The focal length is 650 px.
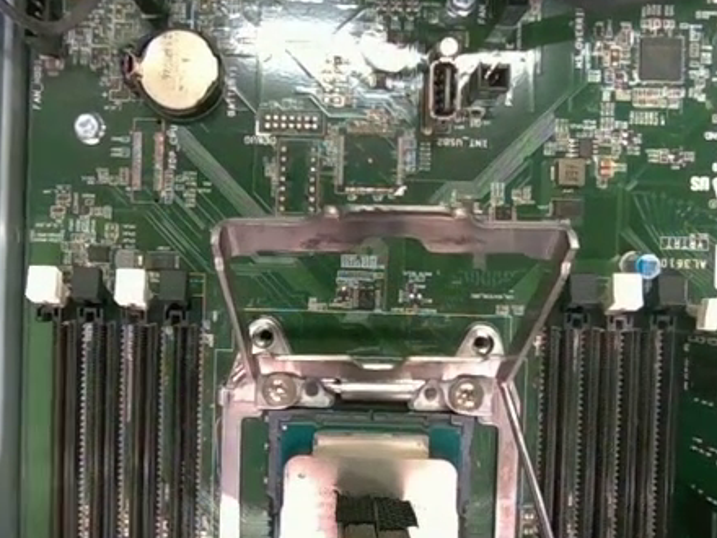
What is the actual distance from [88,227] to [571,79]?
131 mm

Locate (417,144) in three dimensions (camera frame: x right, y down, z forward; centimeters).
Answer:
(1.5, -3.2, 16.8)

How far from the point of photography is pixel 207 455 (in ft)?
0.538

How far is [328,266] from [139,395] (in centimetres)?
5.8

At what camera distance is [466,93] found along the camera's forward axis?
0.551 feet

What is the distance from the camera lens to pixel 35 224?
6.47 inches

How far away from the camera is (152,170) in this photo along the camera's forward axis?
0.165 metres

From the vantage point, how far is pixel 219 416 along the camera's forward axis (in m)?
0.164

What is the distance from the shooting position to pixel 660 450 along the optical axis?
0.166m

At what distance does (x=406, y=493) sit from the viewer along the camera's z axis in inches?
6.23

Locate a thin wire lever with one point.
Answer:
[533,476]

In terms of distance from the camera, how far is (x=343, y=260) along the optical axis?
0.547ft

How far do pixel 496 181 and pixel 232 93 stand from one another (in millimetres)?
72

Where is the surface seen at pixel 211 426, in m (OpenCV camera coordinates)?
(-0.038, 0.040, 0.164)

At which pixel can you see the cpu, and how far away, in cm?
[313, 483], 15.8 cm

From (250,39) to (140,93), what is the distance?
3.1 centimetres

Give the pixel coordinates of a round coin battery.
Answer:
[176, 74]
